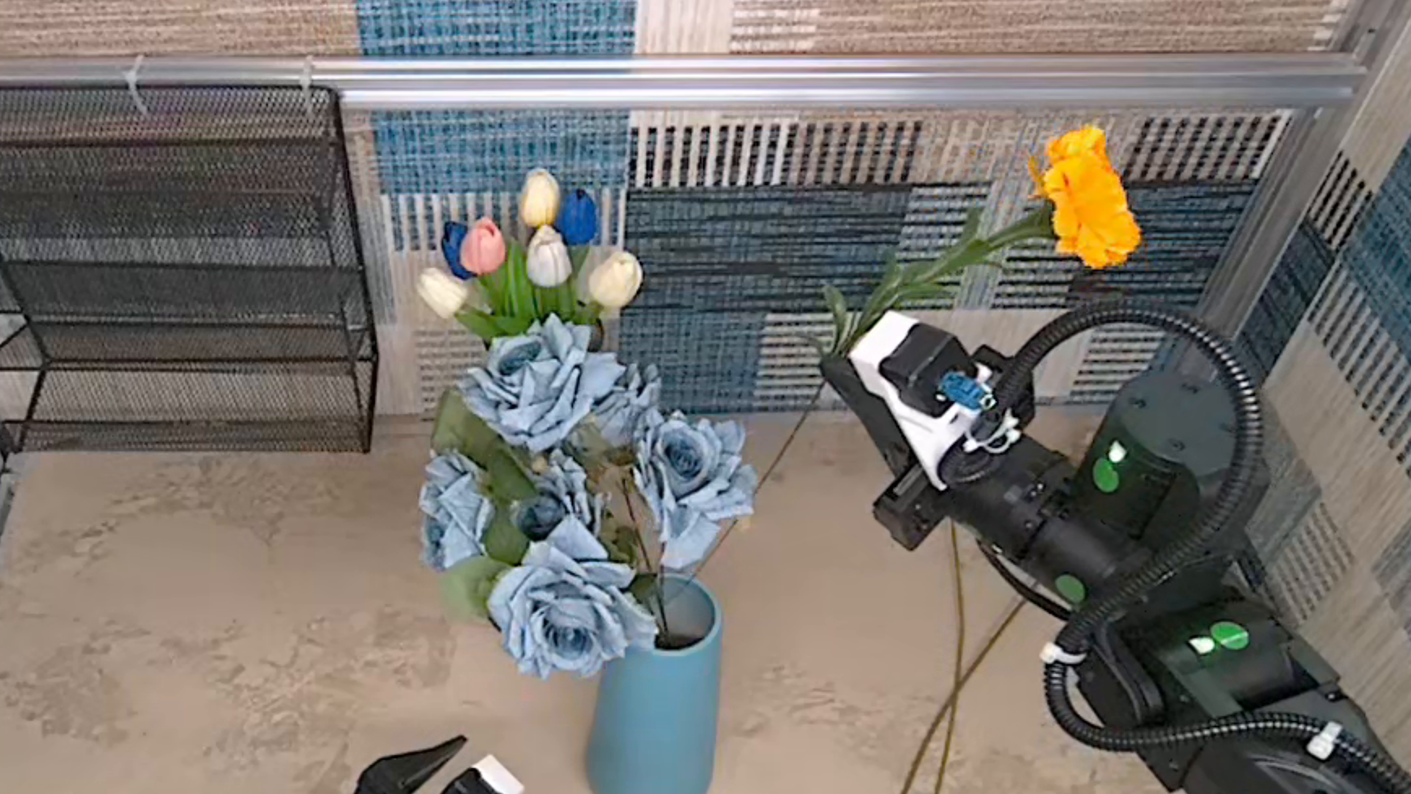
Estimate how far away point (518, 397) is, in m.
0.700
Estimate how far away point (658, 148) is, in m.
1.059
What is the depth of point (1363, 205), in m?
1.000
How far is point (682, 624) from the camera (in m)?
0.855
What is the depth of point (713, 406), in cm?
128.1
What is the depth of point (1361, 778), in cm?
49.3
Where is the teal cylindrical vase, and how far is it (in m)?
(655, 708), 0.855 m
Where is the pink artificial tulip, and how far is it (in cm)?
(483, 250), 93.2 cm
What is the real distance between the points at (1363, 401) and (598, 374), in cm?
70.3
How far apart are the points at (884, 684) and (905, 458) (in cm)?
45.2
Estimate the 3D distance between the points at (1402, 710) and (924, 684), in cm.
35.7
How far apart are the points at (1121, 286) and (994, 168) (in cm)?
20.0
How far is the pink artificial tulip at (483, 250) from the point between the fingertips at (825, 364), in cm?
33.3
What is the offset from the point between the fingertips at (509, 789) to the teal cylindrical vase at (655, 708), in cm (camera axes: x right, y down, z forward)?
10.0, -4.8, 4.3
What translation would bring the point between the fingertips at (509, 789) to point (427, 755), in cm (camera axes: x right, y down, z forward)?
-5.1, -2.8, -3.1
